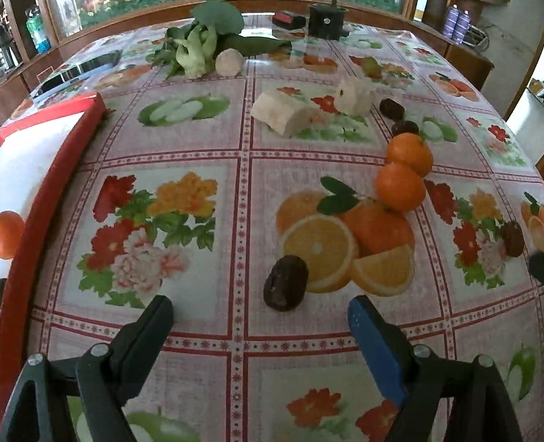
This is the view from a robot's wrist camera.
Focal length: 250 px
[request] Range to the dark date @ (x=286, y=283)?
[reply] The camera is 11 cm from the dark date @ (x=286, y=283).
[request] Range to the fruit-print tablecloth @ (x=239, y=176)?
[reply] The camera is 16 cm from the fruit-print tablecloth @ (x=239, y=176).
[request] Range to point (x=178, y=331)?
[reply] The camera is 11 cm from point (x=178, y=331).
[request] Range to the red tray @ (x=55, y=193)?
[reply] The camera is 13 cm from the red tray @ (x=55, y=193).
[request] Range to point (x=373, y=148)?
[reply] The camera is 18 cm from point (x=373, y=148).
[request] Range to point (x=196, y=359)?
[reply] The camera is 10 cm from point (x=196, y=359).
